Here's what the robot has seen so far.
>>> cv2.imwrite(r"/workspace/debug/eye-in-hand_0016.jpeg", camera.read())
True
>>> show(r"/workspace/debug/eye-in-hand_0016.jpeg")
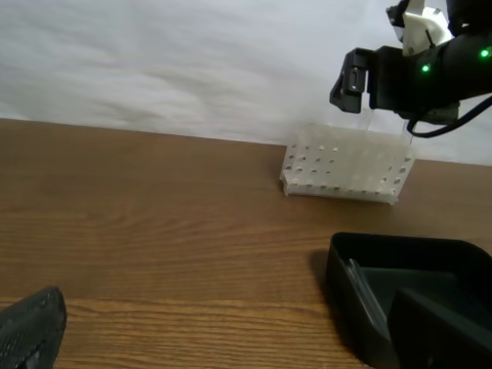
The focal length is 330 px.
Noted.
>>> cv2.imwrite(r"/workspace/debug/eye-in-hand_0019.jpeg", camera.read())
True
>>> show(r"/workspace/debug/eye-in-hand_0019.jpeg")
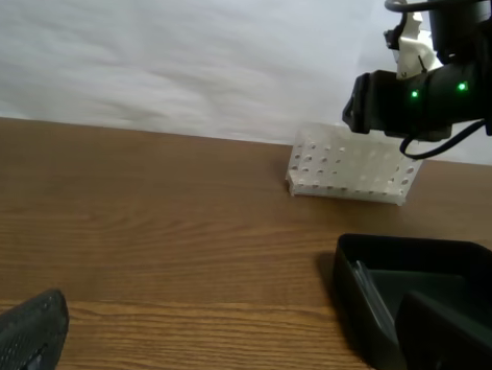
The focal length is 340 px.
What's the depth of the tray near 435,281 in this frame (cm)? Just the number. 38.6
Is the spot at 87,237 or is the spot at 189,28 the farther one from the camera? spot at 189,28
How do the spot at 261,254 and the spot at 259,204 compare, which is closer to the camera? spot at 261,254
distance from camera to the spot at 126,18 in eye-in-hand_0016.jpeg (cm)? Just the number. 51.5
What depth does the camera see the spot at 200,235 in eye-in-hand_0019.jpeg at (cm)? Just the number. 39.0
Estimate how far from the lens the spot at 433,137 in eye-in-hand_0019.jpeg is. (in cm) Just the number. 33.3
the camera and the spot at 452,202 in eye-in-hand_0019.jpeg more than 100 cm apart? No.
